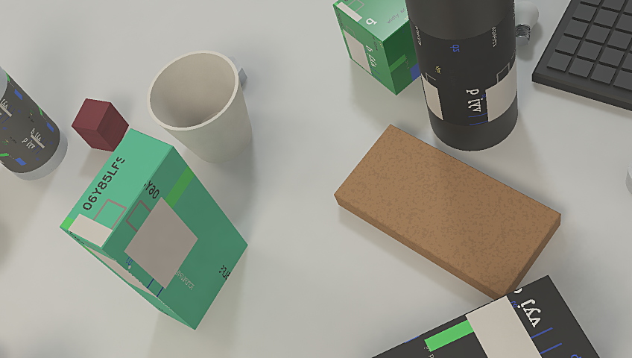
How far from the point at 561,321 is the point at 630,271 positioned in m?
0.131

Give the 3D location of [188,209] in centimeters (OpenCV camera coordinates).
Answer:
(-9.4, 2.3, 57.4)

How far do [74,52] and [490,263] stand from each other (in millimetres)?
509

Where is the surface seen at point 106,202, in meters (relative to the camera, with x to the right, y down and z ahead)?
(-0.140, 0.016, 0.520)

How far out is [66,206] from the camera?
0.739 metres

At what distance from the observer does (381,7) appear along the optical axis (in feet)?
2.177

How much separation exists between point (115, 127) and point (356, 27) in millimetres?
255

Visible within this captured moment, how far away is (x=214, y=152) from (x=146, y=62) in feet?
0.555

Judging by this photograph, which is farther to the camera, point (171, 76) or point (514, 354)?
point (171, 76)

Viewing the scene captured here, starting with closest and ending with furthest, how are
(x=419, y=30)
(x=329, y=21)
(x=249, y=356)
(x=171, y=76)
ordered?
(x=419, y=30) → (x=249, y=356) → (x=171, y=76) → (x=329, y=21)

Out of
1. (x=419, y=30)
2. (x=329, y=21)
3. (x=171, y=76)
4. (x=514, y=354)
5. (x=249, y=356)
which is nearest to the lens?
(x=514, y=354)

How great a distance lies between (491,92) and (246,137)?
23.3 centimetres

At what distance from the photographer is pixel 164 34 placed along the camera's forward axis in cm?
82.0

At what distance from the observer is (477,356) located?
48.4 centimetres

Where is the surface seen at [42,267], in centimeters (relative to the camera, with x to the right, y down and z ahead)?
(-25.1, 8.1, 71.1)

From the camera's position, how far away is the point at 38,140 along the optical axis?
732 millimetres

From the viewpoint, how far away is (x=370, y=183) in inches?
25.49

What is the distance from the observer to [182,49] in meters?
0.803

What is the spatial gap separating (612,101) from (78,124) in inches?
18.85

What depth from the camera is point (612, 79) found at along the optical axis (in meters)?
0.648

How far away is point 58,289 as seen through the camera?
0.695 m

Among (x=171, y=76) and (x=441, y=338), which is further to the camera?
(x=171, y=76)
